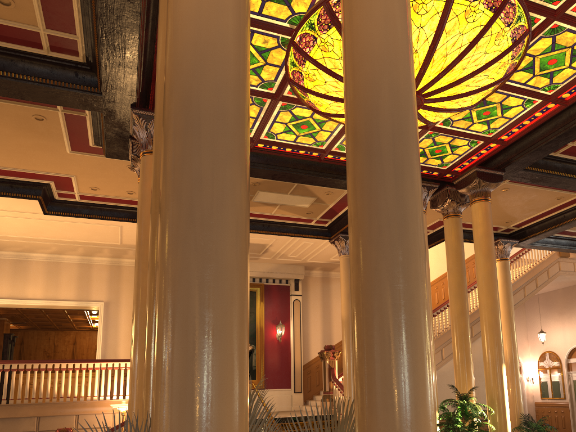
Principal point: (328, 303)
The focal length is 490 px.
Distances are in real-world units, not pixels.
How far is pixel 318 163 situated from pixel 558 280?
1252 centimetres

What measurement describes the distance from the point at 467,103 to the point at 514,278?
11.4 metres

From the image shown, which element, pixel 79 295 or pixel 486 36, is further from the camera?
pixel 79 295

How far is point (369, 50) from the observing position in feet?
7.44

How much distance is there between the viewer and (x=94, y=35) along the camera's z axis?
525 cm

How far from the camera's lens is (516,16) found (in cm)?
531

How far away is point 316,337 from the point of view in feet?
55.6

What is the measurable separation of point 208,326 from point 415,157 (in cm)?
122

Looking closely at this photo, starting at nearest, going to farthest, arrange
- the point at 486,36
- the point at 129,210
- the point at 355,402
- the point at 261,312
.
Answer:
the point at 355,402 < the point at 486,36 < the point at 129,210 < the point at 261,312

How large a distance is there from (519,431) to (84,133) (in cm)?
1140

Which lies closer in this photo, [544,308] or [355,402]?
[355,402]

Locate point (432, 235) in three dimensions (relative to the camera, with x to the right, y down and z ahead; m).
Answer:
(2.85, -1.83, 13.24)

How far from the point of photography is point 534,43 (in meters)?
5.96

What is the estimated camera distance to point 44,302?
547 inches

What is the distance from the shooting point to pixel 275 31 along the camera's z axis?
5.53 meters

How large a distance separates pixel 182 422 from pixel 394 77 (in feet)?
5.69

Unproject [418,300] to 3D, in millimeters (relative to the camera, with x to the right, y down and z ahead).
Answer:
(393, -11, 2084)

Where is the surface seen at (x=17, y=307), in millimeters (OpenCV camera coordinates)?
(-8953, 140, 14156)

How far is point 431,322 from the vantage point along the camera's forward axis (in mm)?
8831

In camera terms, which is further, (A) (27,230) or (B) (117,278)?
(B) (117,278)

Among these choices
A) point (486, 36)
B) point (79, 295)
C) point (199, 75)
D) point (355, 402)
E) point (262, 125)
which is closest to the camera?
point (199, 75)

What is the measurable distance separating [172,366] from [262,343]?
1429 cm

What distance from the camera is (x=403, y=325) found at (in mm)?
2032
